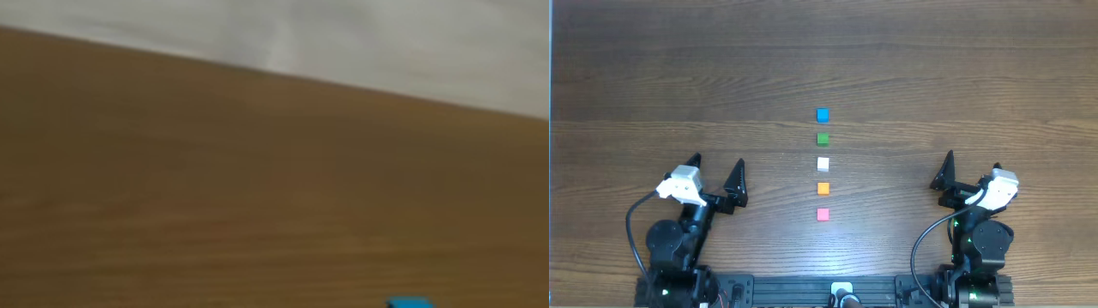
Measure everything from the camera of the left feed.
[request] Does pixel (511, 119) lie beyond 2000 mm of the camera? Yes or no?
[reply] No
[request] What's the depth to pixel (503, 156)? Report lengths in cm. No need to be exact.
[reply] I'd estimate 69 cm.
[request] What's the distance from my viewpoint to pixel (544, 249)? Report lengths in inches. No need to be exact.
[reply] 21 in from the camera.
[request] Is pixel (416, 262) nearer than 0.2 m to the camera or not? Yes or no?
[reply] No
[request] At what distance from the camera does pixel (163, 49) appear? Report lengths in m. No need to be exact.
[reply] The camera is 0.63 m from pixel (163, 49).
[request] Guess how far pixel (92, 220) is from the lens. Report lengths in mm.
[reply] Depth: 379 mm.
